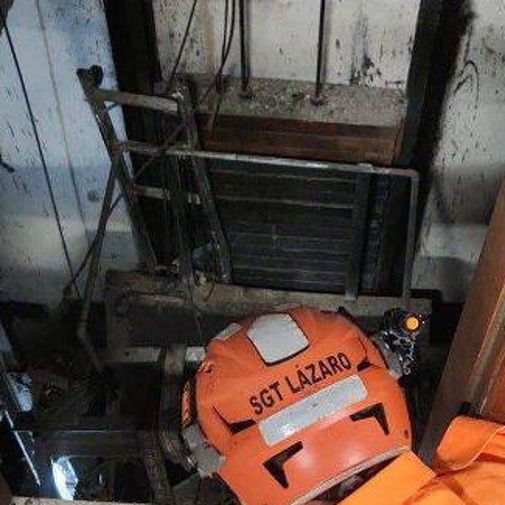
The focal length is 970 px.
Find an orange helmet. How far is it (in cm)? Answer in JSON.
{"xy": [292, 409], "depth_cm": 106.4}
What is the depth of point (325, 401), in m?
1.06
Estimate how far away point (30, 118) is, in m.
1.57
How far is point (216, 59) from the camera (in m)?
1.46
